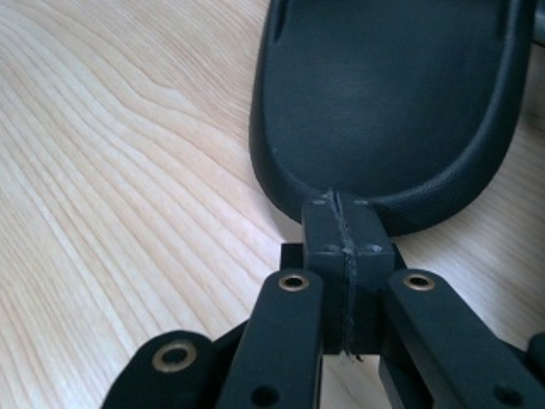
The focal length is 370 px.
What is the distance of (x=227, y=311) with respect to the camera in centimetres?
12.4

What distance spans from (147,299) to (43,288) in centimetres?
4.4

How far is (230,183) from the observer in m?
0.149

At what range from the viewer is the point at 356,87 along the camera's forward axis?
11.7 cm

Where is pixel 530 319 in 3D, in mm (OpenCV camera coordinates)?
(75, 33, 101)

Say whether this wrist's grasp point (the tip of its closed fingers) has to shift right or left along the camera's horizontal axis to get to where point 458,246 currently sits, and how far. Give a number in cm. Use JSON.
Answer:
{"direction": "right", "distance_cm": 4.2}

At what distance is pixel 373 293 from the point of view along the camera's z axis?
7.5 centimetres

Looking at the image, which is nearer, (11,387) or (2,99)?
(11,387)

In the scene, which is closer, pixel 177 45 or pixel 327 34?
pixel 327 34

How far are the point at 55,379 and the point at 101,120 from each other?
0.114 metres

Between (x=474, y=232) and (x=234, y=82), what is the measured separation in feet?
0.402

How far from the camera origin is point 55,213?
0.534ft

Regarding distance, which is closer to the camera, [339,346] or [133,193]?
[339,346]

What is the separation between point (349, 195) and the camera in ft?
0.309

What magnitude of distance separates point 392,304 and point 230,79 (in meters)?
0.142

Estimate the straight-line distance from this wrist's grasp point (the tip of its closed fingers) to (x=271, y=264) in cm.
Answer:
2.9

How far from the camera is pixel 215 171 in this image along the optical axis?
15.4 centimetres

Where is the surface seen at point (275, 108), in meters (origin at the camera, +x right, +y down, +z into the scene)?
(0.001, -0.031, 0.121)

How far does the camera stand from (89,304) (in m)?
0.138

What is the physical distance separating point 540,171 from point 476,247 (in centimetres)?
3.8

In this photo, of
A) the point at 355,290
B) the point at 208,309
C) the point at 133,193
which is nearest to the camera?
the point at 355,290

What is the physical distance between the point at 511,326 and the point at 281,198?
76 millimetres

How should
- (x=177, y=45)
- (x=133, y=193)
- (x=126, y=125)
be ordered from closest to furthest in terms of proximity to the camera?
(x=133, y=193), (x=126, y=125), (x=177, y=45)

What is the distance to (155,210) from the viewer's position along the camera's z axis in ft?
0.496

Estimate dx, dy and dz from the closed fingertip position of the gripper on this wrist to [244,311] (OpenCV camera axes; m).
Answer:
(-0.027, 0.029, 0.012)

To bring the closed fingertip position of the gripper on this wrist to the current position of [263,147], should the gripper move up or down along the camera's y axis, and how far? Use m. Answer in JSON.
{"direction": "up", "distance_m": 0.024}

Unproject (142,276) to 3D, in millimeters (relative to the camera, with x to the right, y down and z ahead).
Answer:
(-47, 26, 138)
